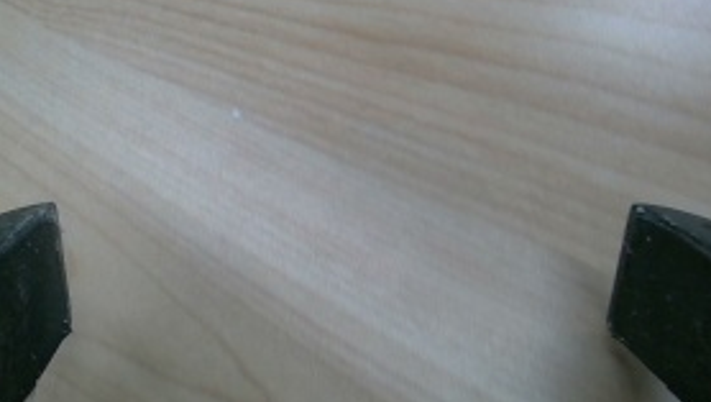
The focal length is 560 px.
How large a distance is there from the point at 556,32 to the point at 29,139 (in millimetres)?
122

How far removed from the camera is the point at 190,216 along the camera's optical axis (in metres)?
0.11

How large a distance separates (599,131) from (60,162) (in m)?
0.11

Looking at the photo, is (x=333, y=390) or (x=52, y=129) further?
(x=52, y=129)

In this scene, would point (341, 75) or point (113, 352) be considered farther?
point (341, 75)

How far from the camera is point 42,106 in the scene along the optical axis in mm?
125

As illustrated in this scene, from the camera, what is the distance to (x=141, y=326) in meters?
0.10

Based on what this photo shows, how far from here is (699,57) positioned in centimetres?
12.4

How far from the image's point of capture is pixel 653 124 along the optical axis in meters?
0.12

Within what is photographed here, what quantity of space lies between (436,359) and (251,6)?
0.09m

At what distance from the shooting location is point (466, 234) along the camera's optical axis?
0.11m

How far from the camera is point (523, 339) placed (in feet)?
0.32

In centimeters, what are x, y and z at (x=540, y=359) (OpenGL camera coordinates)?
(3.1, -2.6, -9.7)

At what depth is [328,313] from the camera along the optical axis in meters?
0.10

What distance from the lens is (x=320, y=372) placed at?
0.10m

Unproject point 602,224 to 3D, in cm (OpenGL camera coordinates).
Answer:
(4.5, -0.4, -10.8)

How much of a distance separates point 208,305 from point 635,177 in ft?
0.28

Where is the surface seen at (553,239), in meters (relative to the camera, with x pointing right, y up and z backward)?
(0.036, -0.007, -0.107)

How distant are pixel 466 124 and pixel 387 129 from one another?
16 millimetres

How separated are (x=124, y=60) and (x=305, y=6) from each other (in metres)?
0.05
